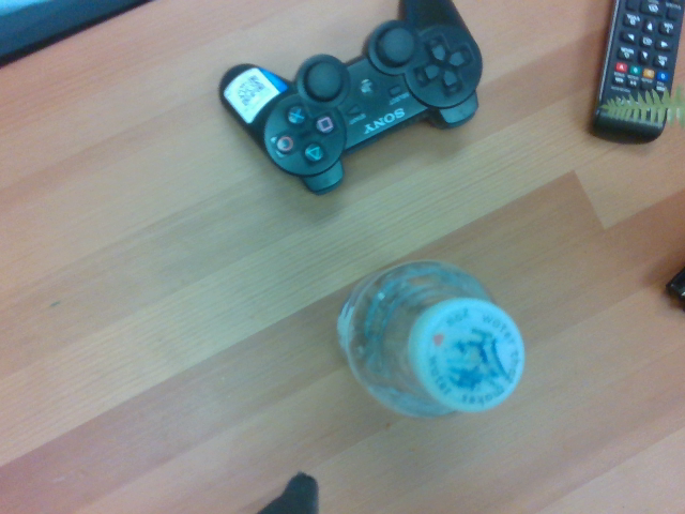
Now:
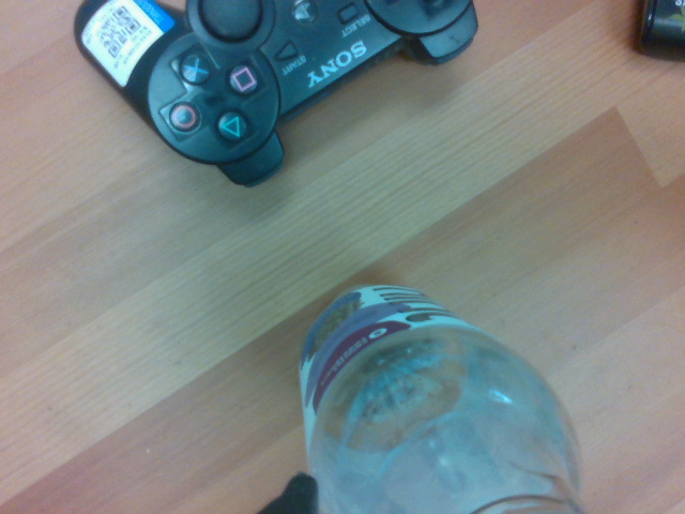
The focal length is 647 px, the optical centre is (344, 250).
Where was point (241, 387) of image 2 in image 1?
[294, 339]
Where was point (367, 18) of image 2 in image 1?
[407, 95]
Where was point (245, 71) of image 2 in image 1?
[326, 119]
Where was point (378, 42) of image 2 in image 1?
[412, 110]
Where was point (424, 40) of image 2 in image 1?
[442, 111]
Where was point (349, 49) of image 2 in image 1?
[393, 112]
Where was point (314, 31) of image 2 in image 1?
[372, 99]
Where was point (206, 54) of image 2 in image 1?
[304, 107]
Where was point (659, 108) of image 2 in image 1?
[606, 175]
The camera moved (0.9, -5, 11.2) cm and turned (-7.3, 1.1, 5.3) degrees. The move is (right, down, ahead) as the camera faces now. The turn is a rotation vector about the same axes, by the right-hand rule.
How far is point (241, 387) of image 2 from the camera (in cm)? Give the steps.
In image 1: (294, 339)
Lens distortion: small
Corrected for the turn = (294, 339) rotated by (7.3, -1.1, -5.3) degrees = (287, 261)
Shift in y = 261 - 387 = -126 px
Pixels from centre = 261 - 250 = 11 px
Depth = (focal length · move down - pixels from centre · move ahead) / shift = (647 · (-5) - 11 · 11.2) / (-126) = (-3235 - 123.2) / (-126) = -3358.2 / (-126) = 26.7 cm
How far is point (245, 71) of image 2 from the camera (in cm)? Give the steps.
In image 1: (326, 119)
Lens distortion: small
Corrected for the turn = (326, 119) rotated by (7.3, -1.1, -5.3) degrees = (296, 33)
Shift in x = 296 - 245 = 51 px
Pixels from centre = 296 - 344 = -48 px
Depth = (focal length · move right - pixels from centre · move ahead) / shift = (647 · 0.9 - (-48) · 11.2) / 51 = (582.3 - (-537.6)) / 51 = 1119.9 / 51 = 22.0 cm
